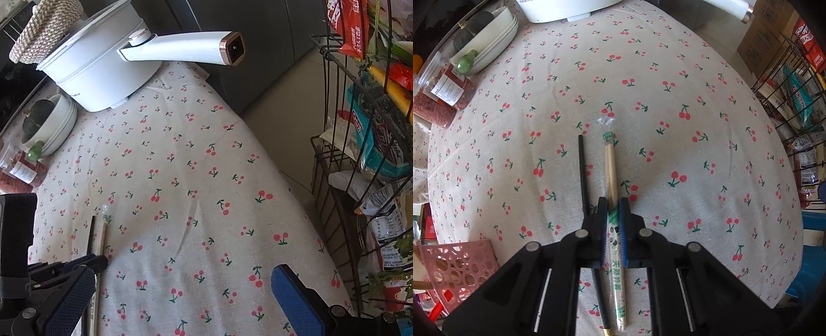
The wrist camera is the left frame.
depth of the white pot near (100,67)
0.308 m
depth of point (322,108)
0.629 m
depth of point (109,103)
0.377 m
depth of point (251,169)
0.222 m
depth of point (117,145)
0.328 m
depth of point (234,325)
0.141 m
